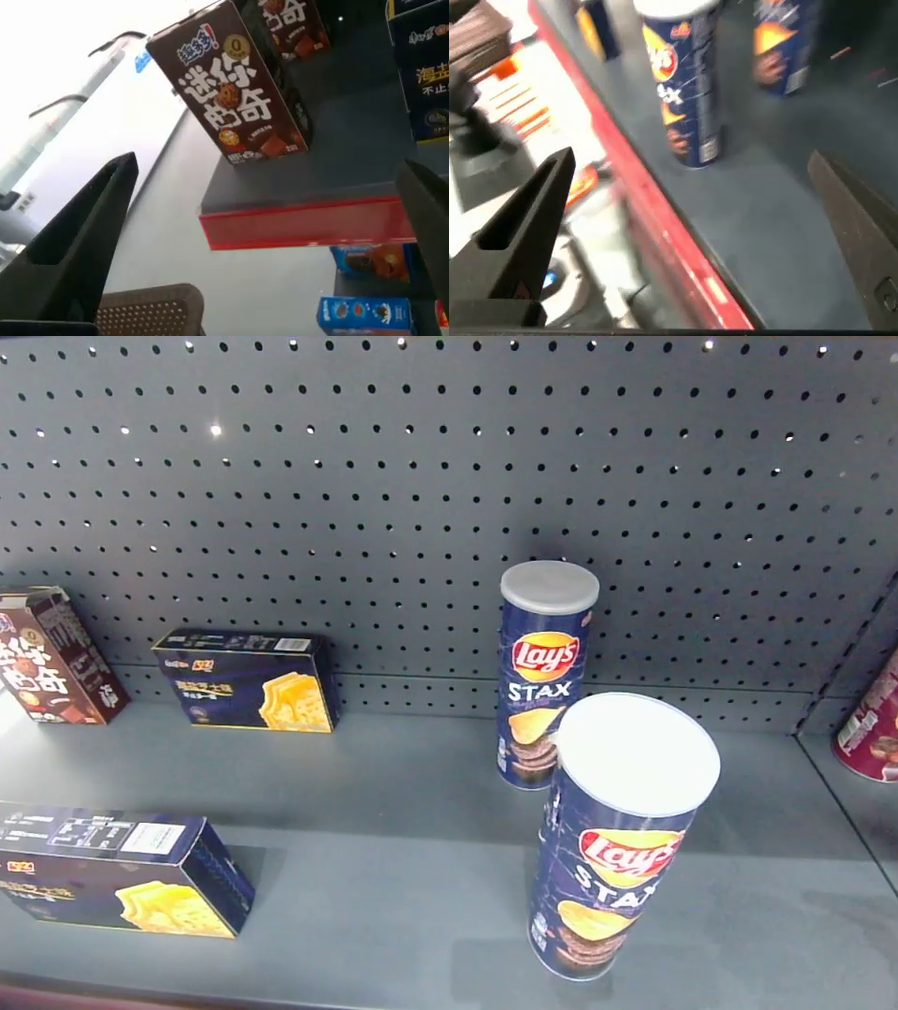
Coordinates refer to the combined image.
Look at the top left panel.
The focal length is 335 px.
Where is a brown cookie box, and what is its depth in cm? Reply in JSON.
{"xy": [229, 86], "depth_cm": 27.7}
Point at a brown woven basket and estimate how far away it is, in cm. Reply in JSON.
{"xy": [143, 319], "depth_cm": 38.8}
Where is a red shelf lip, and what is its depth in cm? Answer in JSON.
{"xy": [321, 218], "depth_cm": 27.4}
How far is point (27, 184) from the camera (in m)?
1.629
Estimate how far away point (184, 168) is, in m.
2.021
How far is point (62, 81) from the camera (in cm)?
226.7
